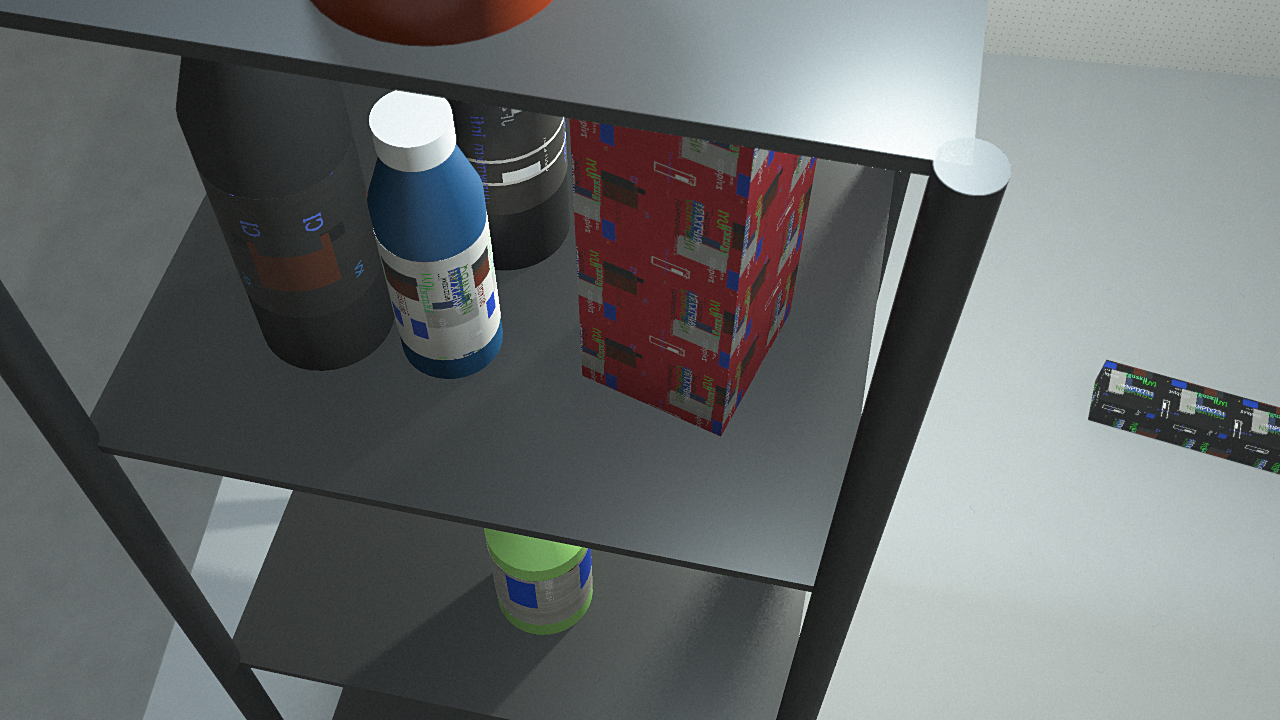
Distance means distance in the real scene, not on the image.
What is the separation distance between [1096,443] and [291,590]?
70.9 centimetres

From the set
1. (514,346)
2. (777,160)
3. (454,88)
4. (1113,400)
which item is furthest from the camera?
(1113,400)

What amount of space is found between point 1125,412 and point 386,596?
0.675 m

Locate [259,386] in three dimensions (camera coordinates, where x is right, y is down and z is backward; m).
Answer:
(-0.167, 0.012, -0.580)

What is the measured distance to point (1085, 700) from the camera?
102.4cm

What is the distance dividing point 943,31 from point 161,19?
206 millimetres

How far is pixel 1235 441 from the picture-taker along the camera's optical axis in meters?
1.121

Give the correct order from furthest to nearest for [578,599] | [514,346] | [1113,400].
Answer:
[1113,400] → [578,599] → [514,346]

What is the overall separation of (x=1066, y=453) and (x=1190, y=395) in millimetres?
116

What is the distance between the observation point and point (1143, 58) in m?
1.408

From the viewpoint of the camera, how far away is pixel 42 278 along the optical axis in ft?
7.339

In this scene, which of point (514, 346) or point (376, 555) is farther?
point (376, 555)

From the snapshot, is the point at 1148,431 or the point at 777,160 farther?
the point at 1148,431

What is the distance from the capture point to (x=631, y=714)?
2.474 ft

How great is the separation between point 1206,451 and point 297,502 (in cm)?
77.3

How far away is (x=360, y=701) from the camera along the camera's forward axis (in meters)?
1.013

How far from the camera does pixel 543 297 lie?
60.9cm

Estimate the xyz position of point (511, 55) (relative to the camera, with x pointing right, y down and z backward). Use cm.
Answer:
(-3.3, -7.9, -34.2)

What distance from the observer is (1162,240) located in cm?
128.2

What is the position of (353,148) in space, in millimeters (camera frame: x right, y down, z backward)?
(-111, -82, -511)

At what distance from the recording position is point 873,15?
13.83 inches

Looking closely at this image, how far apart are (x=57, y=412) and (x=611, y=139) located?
25.7 cm

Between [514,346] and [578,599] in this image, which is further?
[578,599]
